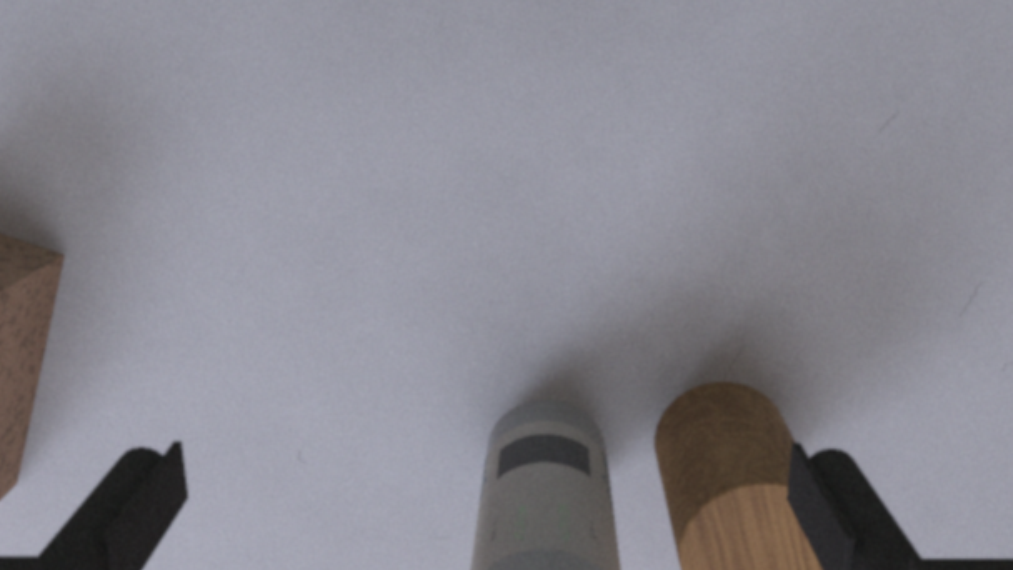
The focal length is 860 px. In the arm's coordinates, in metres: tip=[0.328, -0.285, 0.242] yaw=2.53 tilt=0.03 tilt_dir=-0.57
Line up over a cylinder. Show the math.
Cylinder: pixel (735, 504)
Spot straight below the gripper: (520, 201)
Offset right in the picture ≈ 0.062 m
Offset up in the picture ≈ -0.069 m
Picture right, in the arm's axes = (cos(yaw), sin(yaw)) = (cos(2.53), sin(2.53)) = (-0.819, 0.574)
Picture up, in the arm's axes = (-sin(yaw), cos(yaw)) = (-0.574, -0.819)
Move = offset right * picture right + offset up * picture up = 0.062 * (-0.819, 0.574) + (-0.069) * (-0.574, -0.819) = (-0.011, 0.092) m
New position = tip + move = (0.328, -0.285) + (-0.011, 0.092) = (0.317, -0.193) m
Length of the move = sqrt((-0.011)^2 + 0.092^2) = 0.093 m
Already lined up (within 0.02 m)? 0.093 >= 0.02, so no
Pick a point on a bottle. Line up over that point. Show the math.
Bottle: pixel (545, 544)
Spot straight below the gripper: (520, 201)
Offset right in the picture ≈ 0.009 m
Offset up in the picture ≈ -0.071 m
Picture right, in the arm's axes = (cos(yaw), sin(yaw)) = (cos(2.53), sin(2.53)) = (-0.819, 0.574)
Picture up, in the arm's axes = (-sin(yaw), cos(yaw)) = (-0.574, -0.819)
Move = offset right * picture right + offset up * picture up = 0.009 * (-0.819, 0.574) + (-0.071) * (-0.574, -0.819) = (0.033, 0.063) m
New position = tip + move = (0.328, -0.285) + (0.033, 0.063) = (0.361, -0.222) m
Length of the move = sqrt(0.033^2 + 0.063^2) = 0.071 m
Already lined up (within 0.02 m)? 0.071 >= 0.02, so no
